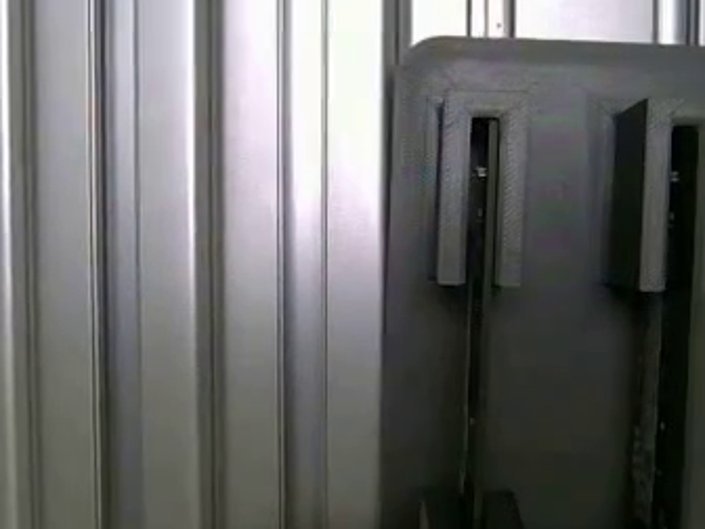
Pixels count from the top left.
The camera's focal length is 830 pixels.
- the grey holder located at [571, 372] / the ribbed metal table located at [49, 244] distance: 11.5 cm
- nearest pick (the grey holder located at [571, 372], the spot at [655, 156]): The spot at [655, 156]
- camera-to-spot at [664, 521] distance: 15.1 cm
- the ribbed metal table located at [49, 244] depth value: 18.4 cm
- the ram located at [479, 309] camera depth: 15.5 cm
